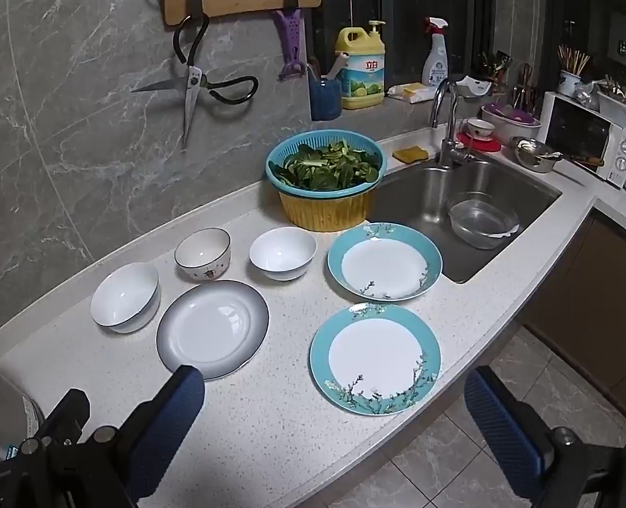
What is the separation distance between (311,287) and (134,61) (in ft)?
1.69

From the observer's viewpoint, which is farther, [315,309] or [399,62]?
[399,62]

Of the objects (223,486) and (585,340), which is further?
(585,340)

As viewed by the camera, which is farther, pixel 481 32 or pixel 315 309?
pixel 481 32

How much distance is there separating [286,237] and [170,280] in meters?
0.24

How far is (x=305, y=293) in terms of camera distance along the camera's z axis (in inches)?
20.51

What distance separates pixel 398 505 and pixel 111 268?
1050mm

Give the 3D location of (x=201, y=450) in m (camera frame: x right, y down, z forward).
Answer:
(-0.148, 0.248, 0.332)

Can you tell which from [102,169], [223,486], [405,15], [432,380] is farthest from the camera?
[405,15]

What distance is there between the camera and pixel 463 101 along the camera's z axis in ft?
3.10

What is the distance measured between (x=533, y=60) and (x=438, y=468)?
6.138 feet

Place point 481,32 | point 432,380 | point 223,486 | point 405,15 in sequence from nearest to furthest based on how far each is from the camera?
point 223,486 → point 432,380 → point 405,15 → point 481,32

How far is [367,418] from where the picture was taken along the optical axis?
351 mm

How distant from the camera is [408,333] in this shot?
0.44 m

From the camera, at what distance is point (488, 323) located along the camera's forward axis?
1.425 feet

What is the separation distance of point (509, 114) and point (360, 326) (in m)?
1.01

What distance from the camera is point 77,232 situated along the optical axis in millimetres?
494

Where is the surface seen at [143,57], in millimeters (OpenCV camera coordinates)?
(-299, -343, 415)

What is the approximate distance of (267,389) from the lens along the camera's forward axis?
39.7cm

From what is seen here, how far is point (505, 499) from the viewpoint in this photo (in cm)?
67.1

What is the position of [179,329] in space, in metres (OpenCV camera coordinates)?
(-0.223, 0.123, 0.483)

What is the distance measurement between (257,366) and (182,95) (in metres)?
0.49

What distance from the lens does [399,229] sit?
22.81 inches
